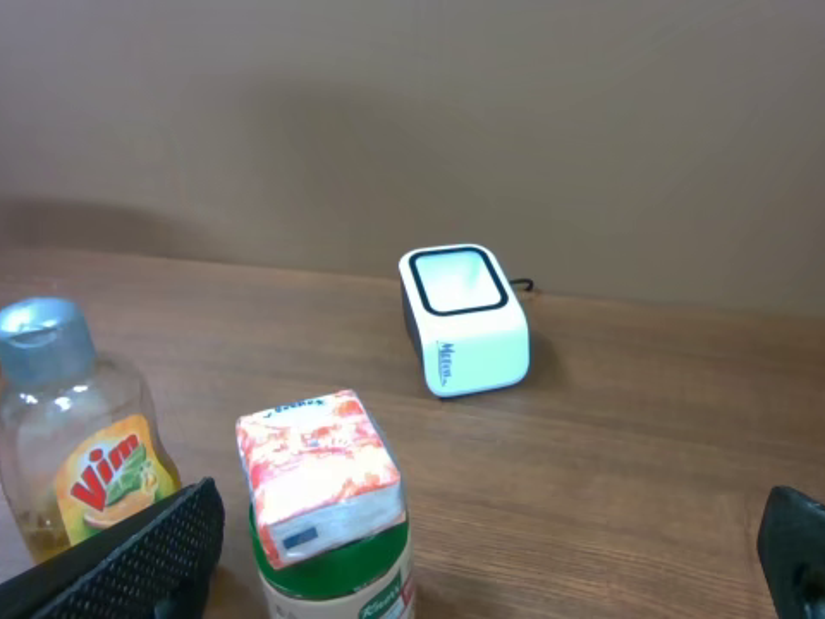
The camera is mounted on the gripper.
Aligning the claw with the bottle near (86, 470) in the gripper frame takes 0.170m left and 0.087m down.
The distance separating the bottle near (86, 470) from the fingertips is 0.220m.
